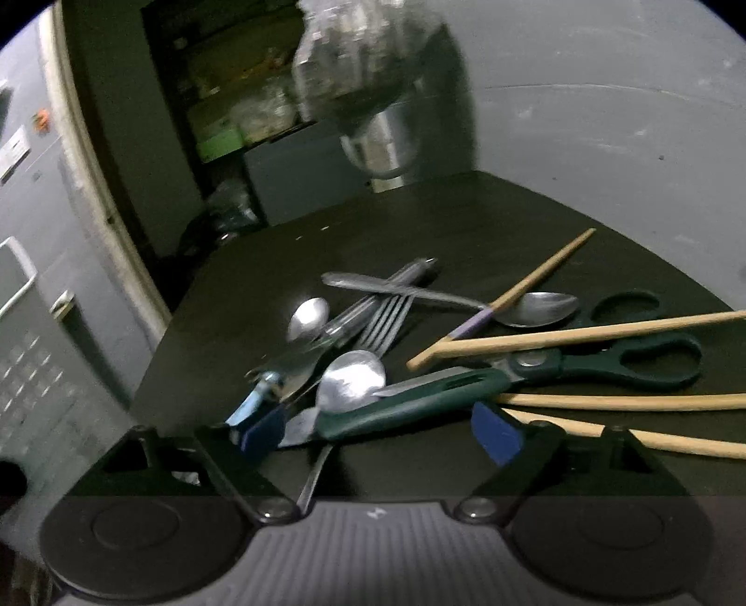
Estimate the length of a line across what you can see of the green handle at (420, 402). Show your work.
Actual size ≈ 10.1 cm
Edge pixels: (316, 431), (508, 378)
Apparent size = sqrt((508 - 316)^2 + (431 - 378)^2) = 199 px
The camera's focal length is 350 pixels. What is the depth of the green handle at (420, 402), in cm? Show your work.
Depth = focal length * actual size / apparent size = 350 * 10.1 / 199 = 17.8 cm
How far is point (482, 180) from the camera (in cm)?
46.8
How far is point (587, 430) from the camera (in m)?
0.130
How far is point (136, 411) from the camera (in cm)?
24.7
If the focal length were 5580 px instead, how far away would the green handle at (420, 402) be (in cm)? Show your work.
Depth = focal length * actual size / apparent size = 5580 * 10.1 / 199 = 283.2 cm
